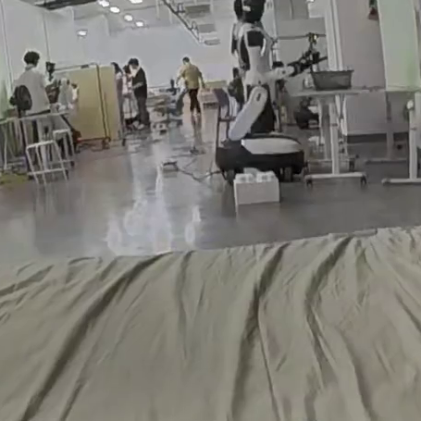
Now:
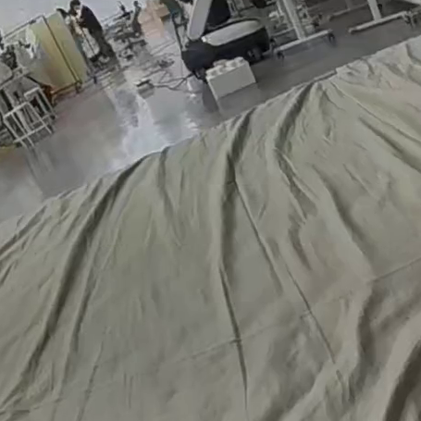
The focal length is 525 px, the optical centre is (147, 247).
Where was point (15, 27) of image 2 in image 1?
[68, 64]
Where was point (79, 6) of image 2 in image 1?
[135, 67]
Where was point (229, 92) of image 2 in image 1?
[251, 202]
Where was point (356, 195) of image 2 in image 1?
[380, 380]
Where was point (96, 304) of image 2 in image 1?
[86, 402]
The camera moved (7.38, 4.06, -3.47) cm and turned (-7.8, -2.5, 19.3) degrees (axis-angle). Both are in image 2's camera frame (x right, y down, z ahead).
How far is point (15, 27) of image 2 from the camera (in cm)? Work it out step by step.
In image 1: (68, 64)
Lens distortion: too large to triangulate
Depth ≈ 712.6 cm
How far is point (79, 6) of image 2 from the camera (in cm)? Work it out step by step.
In image 1: (135, 67)
Lens distortion: too large to triangulate
Depth ≈ 671.2 cm
